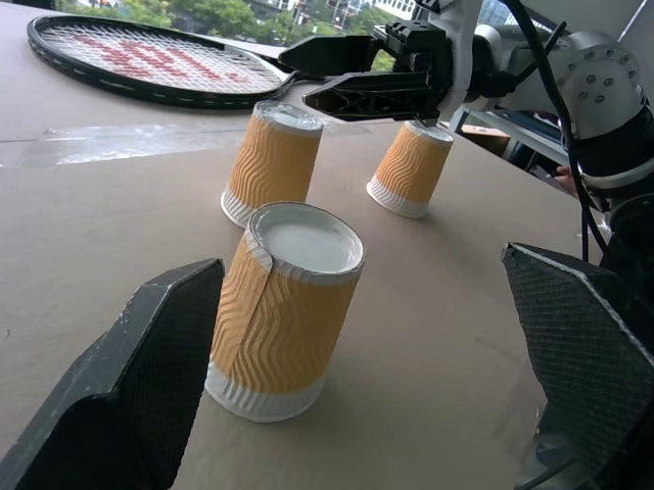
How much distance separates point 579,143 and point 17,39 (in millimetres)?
582

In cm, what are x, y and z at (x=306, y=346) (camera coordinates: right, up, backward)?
(-0.9, -4.2, -17.0)

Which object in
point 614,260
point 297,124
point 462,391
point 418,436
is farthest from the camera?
point 614,260

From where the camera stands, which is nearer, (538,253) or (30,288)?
(538,253)

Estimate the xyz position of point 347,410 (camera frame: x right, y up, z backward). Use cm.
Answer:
(1.1, -8.2, -20.3)

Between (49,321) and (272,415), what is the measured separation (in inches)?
4.41

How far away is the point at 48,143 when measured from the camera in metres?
0.30

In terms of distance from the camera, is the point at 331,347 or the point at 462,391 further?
the point at 462,391

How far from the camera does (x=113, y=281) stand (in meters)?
0.22

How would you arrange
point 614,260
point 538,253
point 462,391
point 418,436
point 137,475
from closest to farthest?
point 137,475
point 538,253
point 418,436
point 462,391
point 614,260

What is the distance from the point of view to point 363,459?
184 millimetres

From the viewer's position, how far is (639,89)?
0.976 ft

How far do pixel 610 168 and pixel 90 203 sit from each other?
38.9 centimetres

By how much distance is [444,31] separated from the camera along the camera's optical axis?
26.2cm

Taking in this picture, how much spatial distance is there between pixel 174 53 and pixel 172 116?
0.703 ft

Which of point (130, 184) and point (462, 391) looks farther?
point (130, 184)

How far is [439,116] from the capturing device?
11.49 inches

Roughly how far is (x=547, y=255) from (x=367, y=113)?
21.1 centimetres

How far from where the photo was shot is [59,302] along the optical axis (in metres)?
0.20

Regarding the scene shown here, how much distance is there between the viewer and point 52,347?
17.6 centimetres

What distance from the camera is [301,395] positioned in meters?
0.19

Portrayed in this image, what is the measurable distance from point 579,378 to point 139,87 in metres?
0.47

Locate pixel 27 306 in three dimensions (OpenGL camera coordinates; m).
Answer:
(-0.140, -0.027, -0.187)
